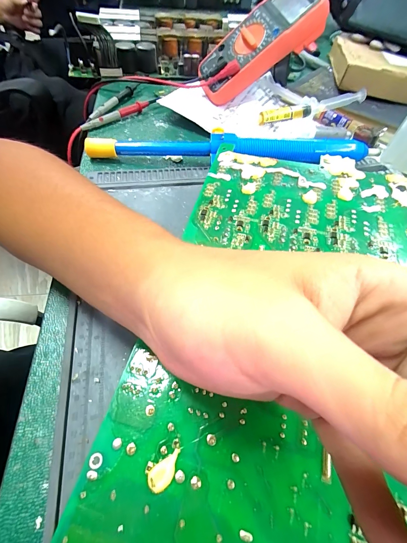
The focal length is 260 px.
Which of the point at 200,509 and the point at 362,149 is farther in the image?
the point at 362,149

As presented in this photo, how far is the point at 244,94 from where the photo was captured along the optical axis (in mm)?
391

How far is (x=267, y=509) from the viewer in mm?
113

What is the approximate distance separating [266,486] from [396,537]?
0.176ft

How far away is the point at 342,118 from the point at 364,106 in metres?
0.055

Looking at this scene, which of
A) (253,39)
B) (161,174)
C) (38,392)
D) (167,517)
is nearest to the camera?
(167,517)

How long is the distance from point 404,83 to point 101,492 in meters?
0.580

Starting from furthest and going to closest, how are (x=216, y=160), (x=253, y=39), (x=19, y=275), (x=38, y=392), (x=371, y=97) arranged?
(x=19, y=275) → (x=371, y=97) → (x=253, y=39) → (x=216, y=160) → (x=38, y=392)

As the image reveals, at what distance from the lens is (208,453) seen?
125 mm

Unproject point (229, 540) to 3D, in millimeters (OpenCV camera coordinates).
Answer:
(11, 110, 108)

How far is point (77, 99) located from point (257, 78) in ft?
1.913

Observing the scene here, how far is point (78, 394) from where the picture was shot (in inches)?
6.59

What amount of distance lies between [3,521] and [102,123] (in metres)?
0.374

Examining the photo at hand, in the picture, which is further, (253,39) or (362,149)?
(253,39)

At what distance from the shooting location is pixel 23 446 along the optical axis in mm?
153

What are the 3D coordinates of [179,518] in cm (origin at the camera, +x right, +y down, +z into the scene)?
(-1.0, 10.5, 11.2)

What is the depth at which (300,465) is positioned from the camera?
12.1 cm

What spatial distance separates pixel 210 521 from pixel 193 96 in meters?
0.446

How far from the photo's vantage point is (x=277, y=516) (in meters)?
0.112

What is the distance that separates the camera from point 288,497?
0.115 m

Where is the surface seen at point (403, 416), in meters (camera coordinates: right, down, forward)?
(0.041, 0.030, 0.054)

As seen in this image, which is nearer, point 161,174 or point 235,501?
point 235,501

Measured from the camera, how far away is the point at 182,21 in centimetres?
49.5
